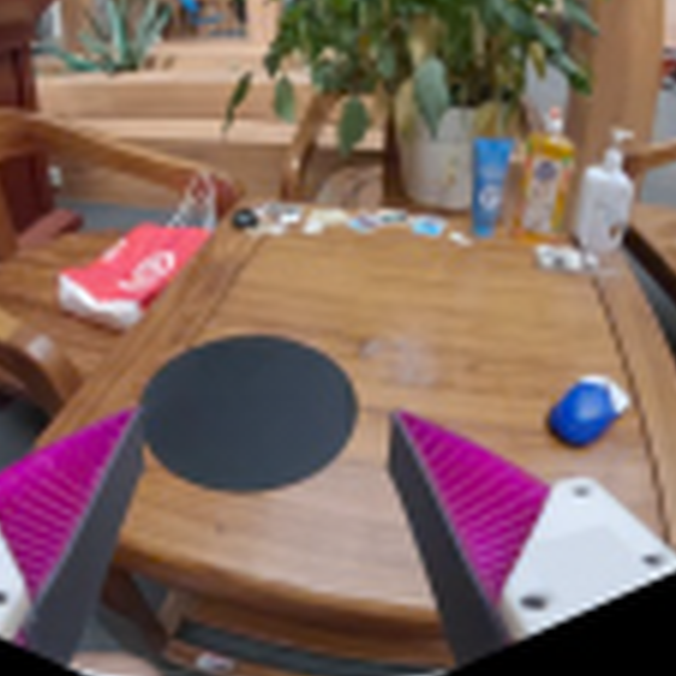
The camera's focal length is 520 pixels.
| depth at the spot at pixel 349,529 | 16.4 inches |
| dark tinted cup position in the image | No dark tinted cup in this image |
| pale bottle position in the image | 601,194 |
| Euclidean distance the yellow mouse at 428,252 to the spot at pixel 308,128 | No yellow mouse in this image |
| blue mouse pixel | 583,415 |
| the large potted plant at 421,14 distance to camera | 38.3 inches |
